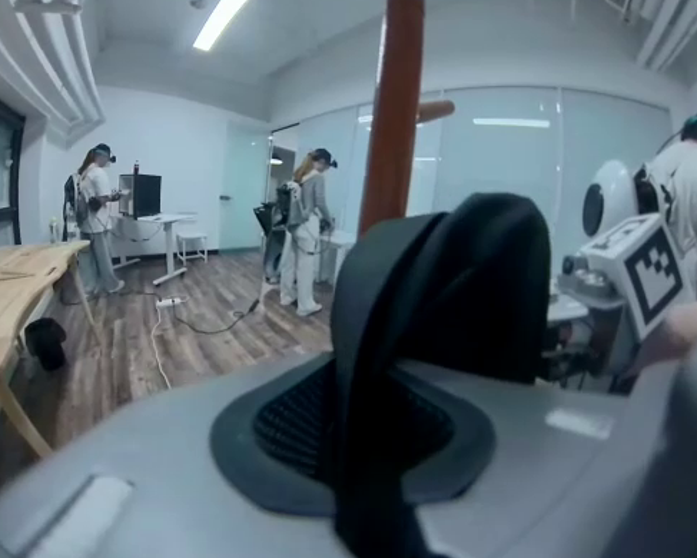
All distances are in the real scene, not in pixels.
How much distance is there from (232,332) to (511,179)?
2830 millimetres

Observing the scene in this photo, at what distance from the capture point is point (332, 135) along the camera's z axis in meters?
2.64

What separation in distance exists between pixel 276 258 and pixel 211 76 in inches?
140.84

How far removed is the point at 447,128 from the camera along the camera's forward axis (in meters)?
1.77

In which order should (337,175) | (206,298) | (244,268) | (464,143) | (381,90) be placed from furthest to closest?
(244,268) > (337,175) > (206,298) > (464,143) > (381,90)

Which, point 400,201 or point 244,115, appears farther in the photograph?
point 244,115

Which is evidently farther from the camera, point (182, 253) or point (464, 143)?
point (182, 253)

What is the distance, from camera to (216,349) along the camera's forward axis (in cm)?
149.8

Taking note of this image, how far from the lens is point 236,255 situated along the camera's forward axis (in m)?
3.80

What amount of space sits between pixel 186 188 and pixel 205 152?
68.1 centimetres

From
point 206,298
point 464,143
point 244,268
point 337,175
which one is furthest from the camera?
point 244,268

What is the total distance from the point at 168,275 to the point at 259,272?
4.234 ft

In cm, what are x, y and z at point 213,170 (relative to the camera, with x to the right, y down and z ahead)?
(-231.9, -179.6, 305.4)

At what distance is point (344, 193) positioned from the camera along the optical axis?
8.815 ft

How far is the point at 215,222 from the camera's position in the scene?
3394 mm

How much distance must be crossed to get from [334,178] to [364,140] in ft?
2.13

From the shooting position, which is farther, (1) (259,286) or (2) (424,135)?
(1) (259,286)

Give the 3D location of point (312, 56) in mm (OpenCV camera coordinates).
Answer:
(-593, -3577, 2407)

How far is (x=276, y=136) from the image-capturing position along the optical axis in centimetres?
359.5

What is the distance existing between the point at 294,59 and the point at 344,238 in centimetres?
333.4

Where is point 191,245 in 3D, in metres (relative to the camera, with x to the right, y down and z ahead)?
(-2.703, -0.516, 3.199)

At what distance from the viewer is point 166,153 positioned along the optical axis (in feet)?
7.83

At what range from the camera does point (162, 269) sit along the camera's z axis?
258.3 cm
